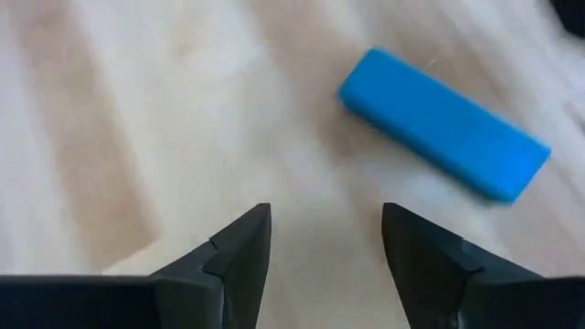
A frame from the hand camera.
From the lens, the spot at pixel (558, 138) is about eleven centimetres away.
From the lens, the spot at pixel (248, 293) is about eight centimetres away.
From the lens, the spot at pixel (291, 27) is about fourteen centimetres away.
From the lens, the spot at pixel (505, 163) is about eleven centimetres away.
From the lens, the spot at pixel (249, 176) is about fourteen centimetres away.
From the lens, the spot at pixel (271, 286) is about thirteen centimetres away.
